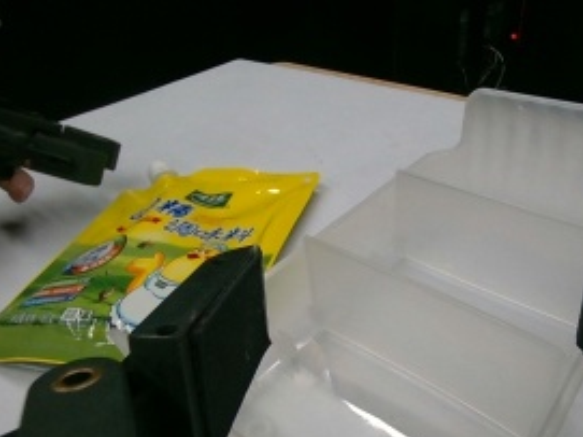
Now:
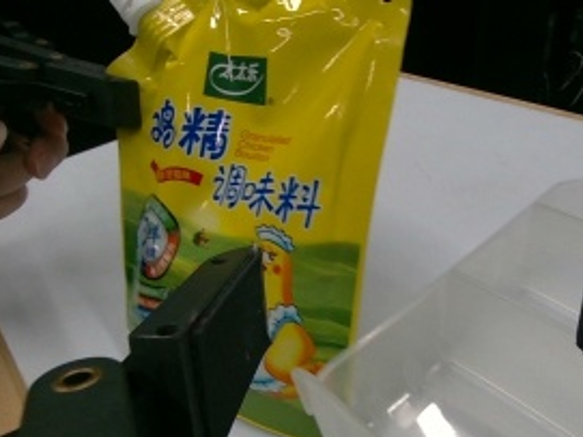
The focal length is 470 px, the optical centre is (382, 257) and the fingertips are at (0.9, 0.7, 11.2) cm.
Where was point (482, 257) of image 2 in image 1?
[348, 227]
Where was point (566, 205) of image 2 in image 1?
[435, 174]
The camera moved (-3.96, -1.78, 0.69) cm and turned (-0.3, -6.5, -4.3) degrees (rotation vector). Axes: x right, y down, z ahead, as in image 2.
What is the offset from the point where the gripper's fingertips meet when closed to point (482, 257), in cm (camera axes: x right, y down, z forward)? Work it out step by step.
Match in image 1: (348, 227)
Lens distortion: small
Without the rotation = (348, 227) rotated by (0.3, 6.5, 4.3) degrees = (404, 224)
Disparity in x = 404 - 482 = -78 px
Pixels from centre = 404 - 382 = 22 px
Depth = (focal length * move right - pixels from centre * move ahead) / disparity = (470 * (-3.96) - 22 * 0.69) / (-78) = (-1861.2 - 15.18) / (-78) = -1876.38 / (-78) = 24.1 cm
Right of the camera = (x - centre x) * depth / focal length = (482 - 382) * 24.1 / 470 = 5.1 cm
Down from the camera = (y - centre y) * depth / focal length = (257 - 257) * 24.1 / 470 = 0.0 cm
From the fingertips = (right, down, depth) - fingertips = (5.1, 0.0, 24.1) - (0.9, 0.7, 11.2) = (4.2, -0.7, 12.9) cm
Between the fingers? no
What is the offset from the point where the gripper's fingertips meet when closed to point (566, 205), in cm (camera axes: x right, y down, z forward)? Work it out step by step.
Match in image 1: (435, 174)
Lens distortion: small
Without the rotation = (435, 174) rotated by (0.3, 6.5, 4.3) degrees = (496, 176)
Disparity in x = 496 - 566 = -70 px
Pixels from centre = 496 - 382 = 114 px
Depth = (focal length * move right - pixels from centre * move ahead) / disparity = (470 * (-3.96) - 114 * 0.69) / (-70) = (-1861.2 - 78.66) / (-70) = -1939.86 / (-70) = 27.7 cm
Right of the camera: about 11.0 cm
Down from the camera: about -3.1 cm
From the fingertips = (right, down, depth) - fingertips = (11.0, -3.1, 27.7) - (0.9, 0.7, 11.2) = (10.1, -3.8, 16.5) cm
Between the fingers? no
